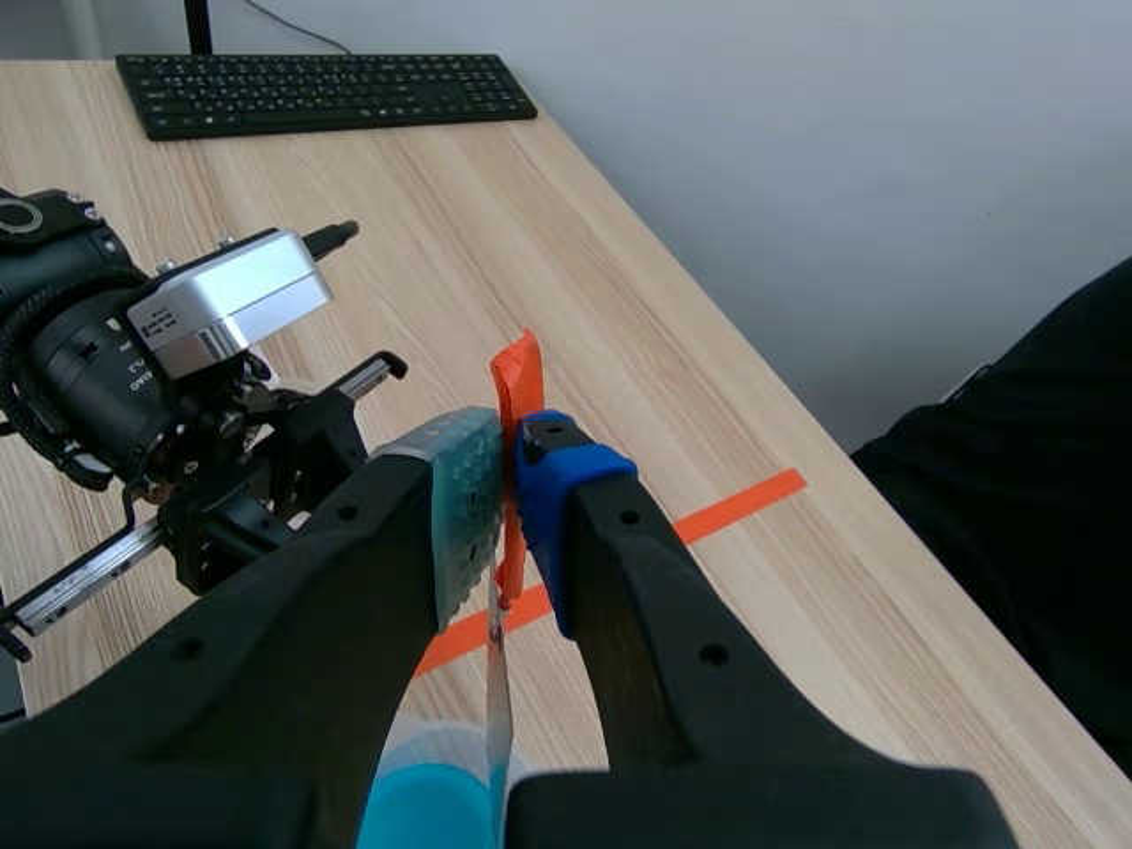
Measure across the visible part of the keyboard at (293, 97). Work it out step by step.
Real size ≈ 40.8 cm
Edges: (130, 97), (527, 97)
Apparent size = 527 − 130 = 397 px
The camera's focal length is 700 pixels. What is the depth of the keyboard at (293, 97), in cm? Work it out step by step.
Distance = focal length × real size ÷ apparent size = 700 × 40.8 ÷ 397 = 71.9 cm
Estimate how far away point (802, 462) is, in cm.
59.8
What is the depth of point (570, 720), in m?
0.411
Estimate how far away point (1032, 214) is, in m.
0.878
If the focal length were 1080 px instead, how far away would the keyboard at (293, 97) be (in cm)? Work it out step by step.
Distance = focal length × real size ÷ apparent size = 1080 × 40.8 ÷ 397 = 111.0 cm
